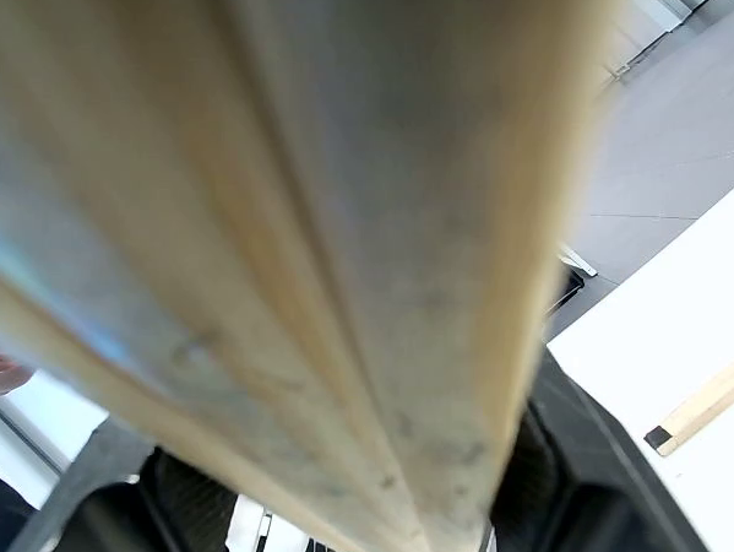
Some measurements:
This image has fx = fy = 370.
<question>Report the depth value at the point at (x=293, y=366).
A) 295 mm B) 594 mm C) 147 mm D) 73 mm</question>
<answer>D) 73 mm</answer>
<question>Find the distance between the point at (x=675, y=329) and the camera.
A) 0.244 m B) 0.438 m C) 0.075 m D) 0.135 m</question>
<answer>B) 0.438 m</answer>
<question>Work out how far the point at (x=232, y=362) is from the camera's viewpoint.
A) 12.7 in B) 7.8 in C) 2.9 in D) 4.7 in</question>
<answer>C) 2.9 in</answer>
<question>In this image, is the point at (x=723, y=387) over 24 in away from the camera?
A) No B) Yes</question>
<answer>A) No</answer>
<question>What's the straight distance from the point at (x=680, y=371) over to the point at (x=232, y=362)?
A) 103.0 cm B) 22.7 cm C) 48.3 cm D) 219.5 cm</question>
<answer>C) 48.3 cm</answer>
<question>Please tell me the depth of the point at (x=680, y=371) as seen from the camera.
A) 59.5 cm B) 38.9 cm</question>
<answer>B) 38.9 cm</answer>
